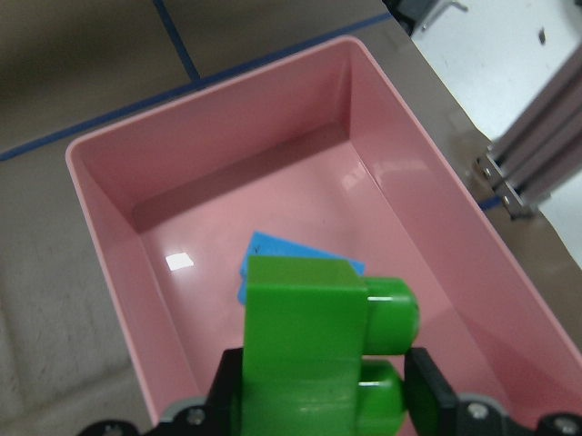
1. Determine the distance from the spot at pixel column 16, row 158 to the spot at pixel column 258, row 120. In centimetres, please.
~24.8 centimetres
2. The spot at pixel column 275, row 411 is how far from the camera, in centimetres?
~12.9 centimetres
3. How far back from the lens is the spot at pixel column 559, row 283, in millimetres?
~375 millimetres
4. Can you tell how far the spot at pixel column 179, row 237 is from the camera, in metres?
~0.383 metres
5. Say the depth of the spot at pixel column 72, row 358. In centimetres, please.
~34.7 centimetres
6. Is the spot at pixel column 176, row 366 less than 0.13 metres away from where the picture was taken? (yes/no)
No
